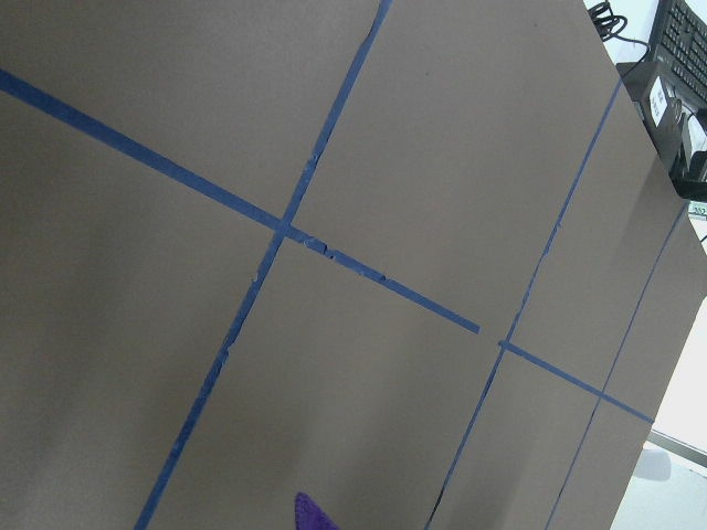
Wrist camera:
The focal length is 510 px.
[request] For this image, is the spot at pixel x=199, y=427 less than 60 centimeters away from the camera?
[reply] Yes.
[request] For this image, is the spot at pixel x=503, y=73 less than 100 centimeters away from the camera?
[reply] Yes.
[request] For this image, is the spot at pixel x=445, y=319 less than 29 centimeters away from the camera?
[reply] No.
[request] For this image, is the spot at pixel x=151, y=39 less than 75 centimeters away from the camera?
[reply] Yes.
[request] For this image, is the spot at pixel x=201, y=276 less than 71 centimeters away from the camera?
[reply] Yes.
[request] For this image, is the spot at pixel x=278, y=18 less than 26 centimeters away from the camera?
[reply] No.
